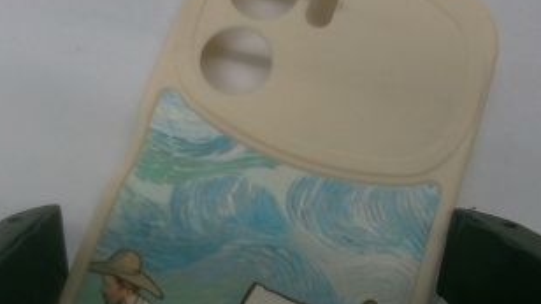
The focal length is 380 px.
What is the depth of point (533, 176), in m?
0.106
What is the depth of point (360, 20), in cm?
9.4
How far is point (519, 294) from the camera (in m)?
0.068
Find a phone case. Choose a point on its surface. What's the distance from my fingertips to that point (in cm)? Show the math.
Where the fingertips would meet: at (245, 213), depth ~ 11.2 cm
Phone case: at (271, 218), depth ~ 8.7 cm
Ahead = object depth - fingertip depth = 8.7 - 11.2 = -2.5 cm
Right of the fingertips ~ 0.4 cm
Down from the fingertips ~ 0.0 cm
Distance = sqrt(ahead**2 + right**2 + down**2) = sqrt((-2.5)**2 + 0.4**2 + 0.0**2) = 2.5 cm
